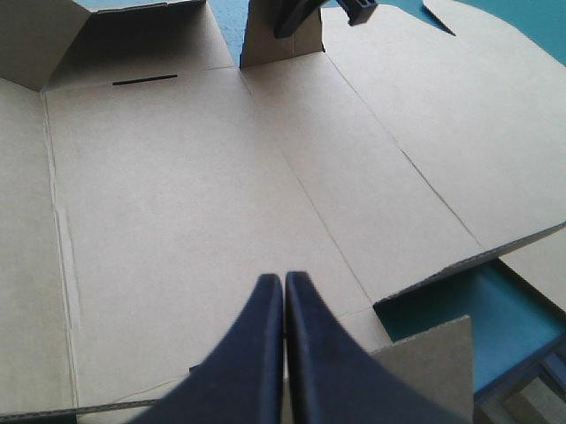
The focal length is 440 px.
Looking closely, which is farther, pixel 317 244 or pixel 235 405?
pixel 317 244

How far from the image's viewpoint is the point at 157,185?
0.34 m

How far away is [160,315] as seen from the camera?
0.883ft

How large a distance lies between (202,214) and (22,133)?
16.9 cm

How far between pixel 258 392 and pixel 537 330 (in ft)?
0.94

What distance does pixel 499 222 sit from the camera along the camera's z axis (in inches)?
13.69

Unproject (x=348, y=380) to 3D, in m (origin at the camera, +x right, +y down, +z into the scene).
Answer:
(0.011, 0.030, 0.069)

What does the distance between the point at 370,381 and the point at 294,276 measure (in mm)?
47

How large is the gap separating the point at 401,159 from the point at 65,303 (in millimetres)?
282

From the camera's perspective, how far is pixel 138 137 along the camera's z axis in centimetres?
37.1

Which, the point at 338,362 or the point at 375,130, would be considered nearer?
the point at 338,362

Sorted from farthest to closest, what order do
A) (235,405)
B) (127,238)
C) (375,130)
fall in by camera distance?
(375,130) → (127,238) → (235,405)

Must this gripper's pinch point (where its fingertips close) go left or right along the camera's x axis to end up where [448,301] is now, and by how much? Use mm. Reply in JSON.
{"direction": "right", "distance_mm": 112}

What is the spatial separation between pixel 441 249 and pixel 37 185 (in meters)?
0.30

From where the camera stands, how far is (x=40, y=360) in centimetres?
24.3

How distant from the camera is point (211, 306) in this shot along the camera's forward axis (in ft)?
0.91

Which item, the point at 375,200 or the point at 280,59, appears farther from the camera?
the point at 280,59

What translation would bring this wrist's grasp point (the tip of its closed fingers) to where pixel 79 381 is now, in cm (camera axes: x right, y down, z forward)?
(-11.1, 7.3, 12.1)

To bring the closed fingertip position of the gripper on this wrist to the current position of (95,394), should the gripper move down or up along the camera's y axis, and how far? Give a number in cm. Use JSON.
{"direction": "down", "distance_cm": 7.8}

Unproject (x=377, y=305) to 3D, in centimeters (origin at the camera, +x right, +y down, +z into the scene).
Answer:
(6.4, 7.6, 28.8)

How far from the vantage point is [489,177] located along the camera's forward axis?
381 mm

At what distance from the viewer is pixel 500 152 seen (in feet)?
1.33

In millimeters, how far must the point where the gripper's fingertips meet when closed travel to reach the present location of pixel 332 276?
184

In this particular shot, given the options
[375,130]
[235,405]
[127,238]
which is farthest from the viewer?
[375,130]

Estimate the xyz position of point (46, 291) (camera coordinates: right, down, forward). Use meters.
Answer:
(-0.144, 0.062, 0.272)

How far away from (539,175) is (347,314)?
233mm

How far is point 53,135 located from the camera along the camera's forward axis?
362 mm
